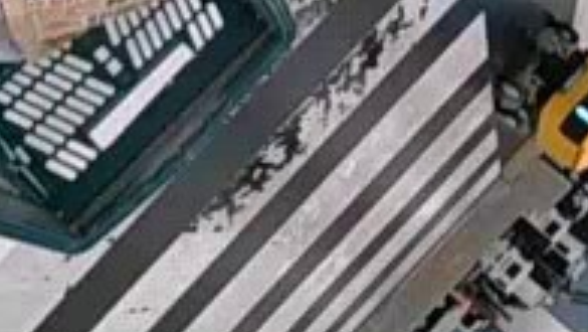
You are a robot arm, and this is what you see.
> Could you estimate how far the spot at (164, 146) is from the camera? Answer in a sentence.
The range from the camera to the spot at (164, 146) is 42 centimeters.
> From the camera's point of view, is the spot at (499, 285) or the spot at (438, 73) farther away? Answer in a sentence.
Out of the spot at (438, 73) and the spot at (499, 285), the one further from the camera is the spot at (499, 285).
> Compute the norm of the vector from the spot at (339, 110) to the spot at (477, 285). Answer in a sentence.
The spot at (339, 110) and the spot at (477, 285) sit about 774 centimeters from each other.
